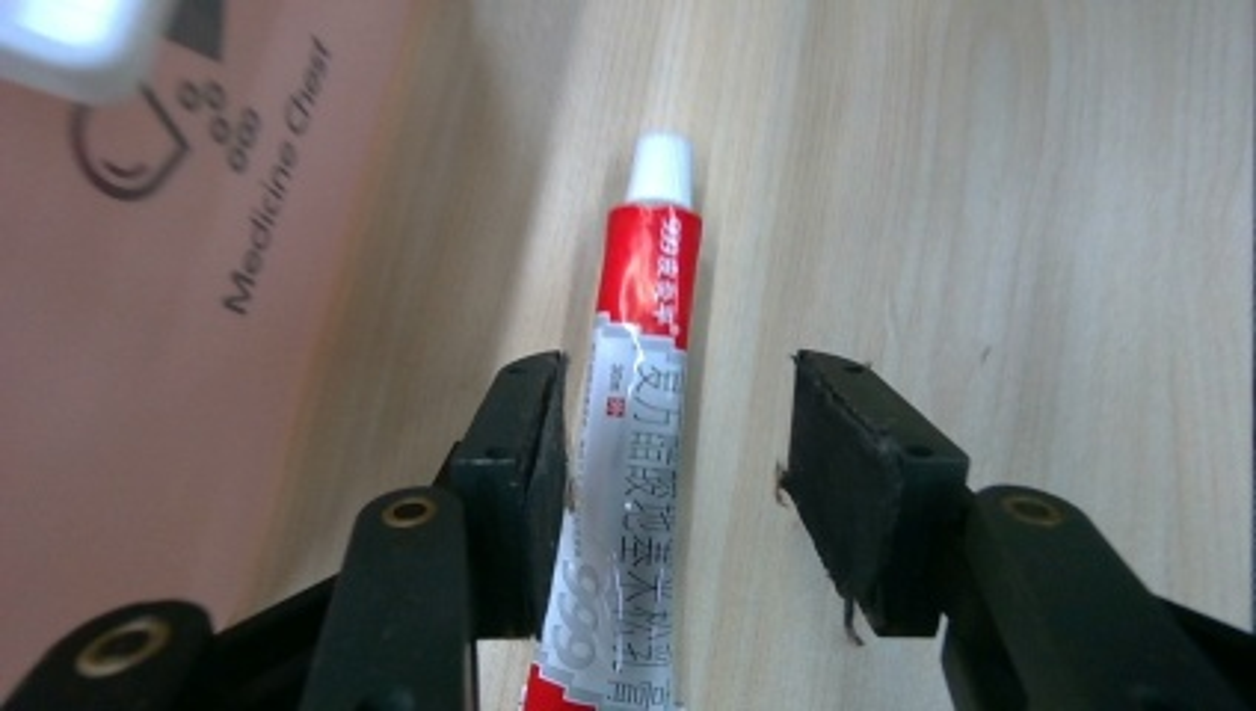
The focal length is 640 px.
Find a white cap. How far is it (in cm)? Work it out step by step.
Pixel: (662, 185)
Opposite edges: (632, 166), (691, 172)
Apparent span = √((691 − 632)² + (172 − 166)²) = 59 px
Actual span ≈ 1.3 cm
Distance = focal length × actual span ÷ apparent span = 640 × 1.3 ÷ 59 = 14.1 cm
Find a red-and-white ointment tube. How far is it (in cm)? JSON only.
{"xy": [608, 635], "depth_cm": 12.3}
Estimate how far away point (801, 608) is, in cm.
13.4
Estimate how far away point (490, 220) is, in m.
0.153
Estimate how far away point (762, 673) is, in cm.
13.2
